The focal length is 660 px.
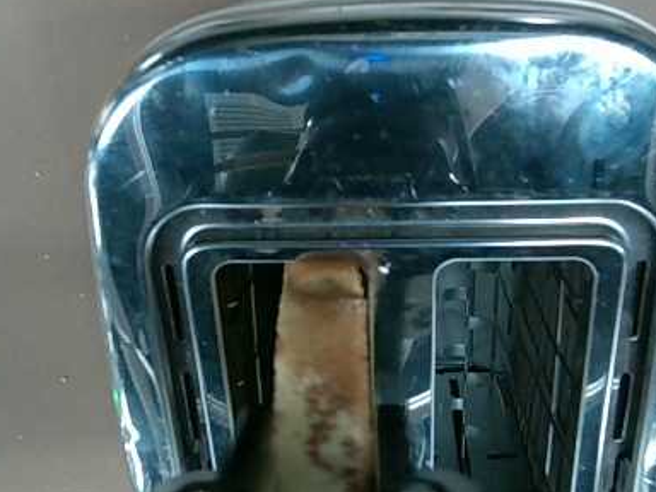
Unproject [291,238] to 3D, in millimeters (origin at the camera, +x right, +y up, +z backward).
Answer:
(-8, 2, -152)

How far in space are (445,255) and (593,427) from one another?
63 millimetres

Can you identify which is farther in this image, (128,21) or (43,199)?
(43,199)

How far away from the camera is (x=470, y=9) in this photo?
13.6 cm

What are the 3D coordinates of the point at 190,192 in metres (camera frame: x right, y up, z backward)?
(-0.030, 0.012, -0.149)

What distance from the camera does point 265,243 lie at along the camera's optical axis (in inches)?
6.04

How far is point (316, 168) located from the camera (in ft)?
0.472

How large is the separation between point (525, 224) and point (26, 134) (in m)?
0.288

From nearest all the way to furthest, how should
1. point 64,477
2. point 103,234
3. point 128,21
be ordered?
point 103,234 → point 128,21 → point 64,477

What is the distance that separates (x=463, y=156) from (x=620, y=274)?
1.82 inches

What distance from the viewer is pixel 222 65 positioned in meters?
0.140

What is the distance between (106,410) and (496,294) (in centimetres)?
24.8

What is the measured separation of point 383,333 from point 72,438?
0.330m

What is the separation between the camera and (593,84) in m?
0.134

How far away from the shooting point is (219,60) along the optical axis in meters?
0.140

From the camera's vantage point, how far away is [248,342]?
0.179m

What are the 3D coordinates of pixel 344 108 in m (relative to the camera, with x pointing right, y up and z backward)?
(0.004, 0.029, -0.139)

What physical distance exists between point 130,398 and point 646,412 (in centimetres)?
13.1

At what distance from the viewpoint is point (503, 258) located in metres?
0.149

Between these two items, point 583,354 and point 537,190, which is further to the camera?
point 583,354

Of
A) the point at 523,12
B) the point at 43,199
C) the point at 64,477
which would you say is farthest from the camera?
the point at 64,477

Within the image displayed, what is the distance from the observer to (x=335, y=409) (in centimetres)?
13.8

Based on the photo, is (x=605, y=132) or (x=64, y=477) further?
(x=64, y=477)
